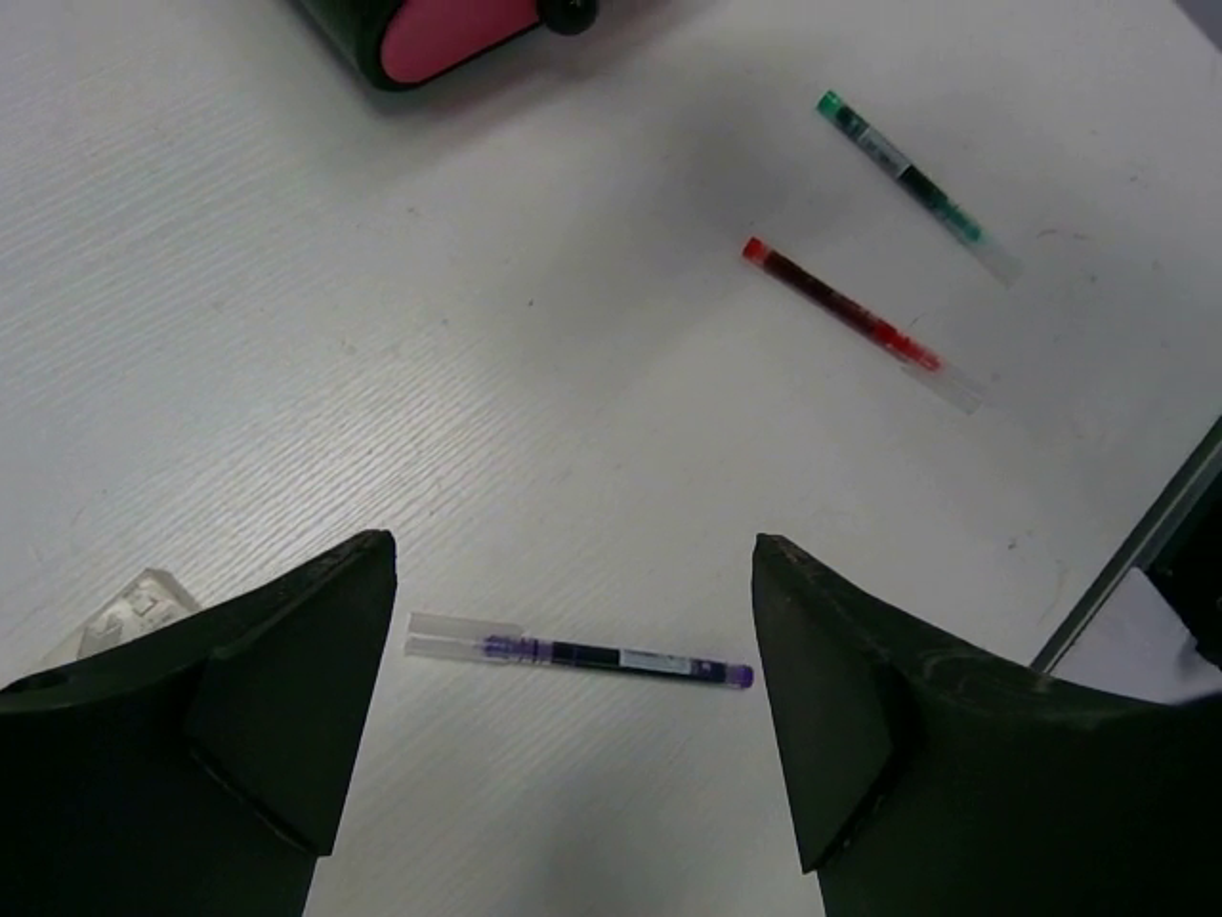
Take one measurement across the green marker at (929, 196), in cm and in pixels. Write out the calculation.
Physical size: about 14.3 cm
Edge pixels: (823, 96), (1015, 277)
Size in pixels = sqrt((1015 - 823)^2 + (277 - 96)^2) = 264 px
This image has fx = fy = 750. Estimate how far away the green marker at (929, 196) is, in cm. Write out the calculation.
Distance = focal length * physical size / size in pixels = 750 * 14.3 / 264 = 40.6 cm
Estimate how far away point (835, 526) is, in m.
0.34
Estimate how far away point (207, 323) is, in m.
0.30
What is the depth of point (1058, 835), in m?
0.05
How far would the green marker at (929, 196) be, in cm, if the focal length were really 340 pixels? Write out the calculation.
Distance = focal length * physical size / size in pixels = 340 * 14.3 / 264 = 18.4 cm
